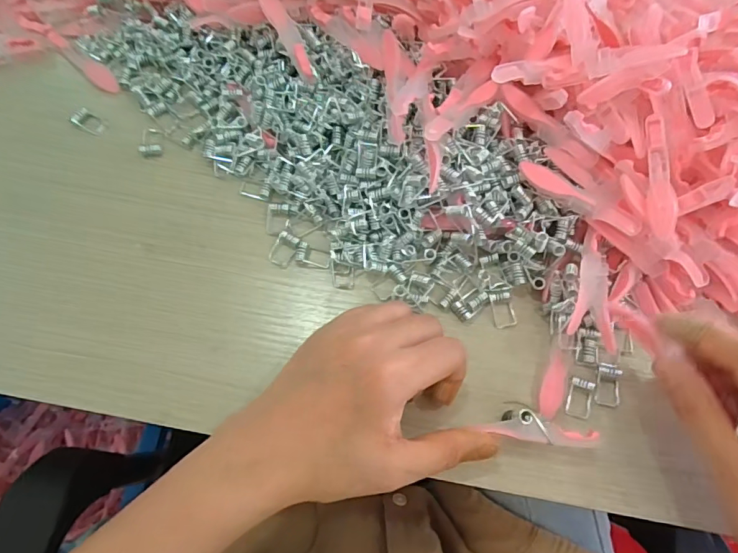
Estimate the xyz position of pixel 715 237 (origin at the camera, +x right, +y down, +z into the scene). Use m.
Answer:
(0.207, -0.024, 0.268)

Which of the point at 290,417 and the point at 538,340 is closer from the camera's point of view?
the point at 290,417

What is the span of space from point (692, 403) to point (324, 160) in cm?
25.1

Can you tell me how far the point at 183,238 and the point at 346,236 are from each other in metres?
0.11

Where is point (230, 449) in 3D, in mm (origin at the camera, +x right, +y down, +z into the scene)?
(-67, 84, 230)

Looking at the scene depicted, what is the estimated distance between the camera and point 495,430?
239 mm

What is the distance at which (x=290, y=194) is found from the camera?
31.5 centimetres

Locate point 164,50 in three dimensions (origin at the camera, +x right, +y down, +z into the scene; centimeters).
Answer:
(-15.5, -17.2, 36.5)

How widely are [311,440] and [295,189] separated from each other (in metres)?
0.17

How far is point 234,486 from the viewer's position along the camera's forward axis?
0.22 meters

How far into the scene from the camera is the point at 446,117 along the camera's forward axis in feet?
0.94

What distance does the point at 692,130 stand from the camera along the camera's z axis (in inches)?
10.75

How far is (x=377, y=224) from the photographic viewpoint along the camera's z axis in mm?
304

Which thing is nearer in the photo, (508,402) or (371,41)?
(508,402)

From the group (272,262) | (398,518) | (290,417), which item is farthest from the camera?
(398,518)

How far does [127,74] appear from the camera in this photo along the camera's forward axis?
35.9 centimetres

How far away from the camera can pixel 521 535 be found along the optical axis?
311mm

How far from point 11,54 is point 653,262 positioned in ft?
1.56

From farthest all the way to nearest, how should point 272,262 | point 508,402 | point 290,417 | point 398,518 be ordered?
point 398,518 → point 272,262 → point 508,402 → point 290,417

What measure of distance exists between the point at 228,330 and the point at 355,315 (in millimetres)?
87

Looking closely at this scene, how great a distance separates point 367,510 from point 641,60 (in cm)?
34.9

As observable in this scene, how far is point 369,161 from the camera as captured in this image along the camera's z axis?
0.30 meters

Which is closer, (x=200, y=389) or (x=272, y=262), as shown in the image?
(x=200, y=389)
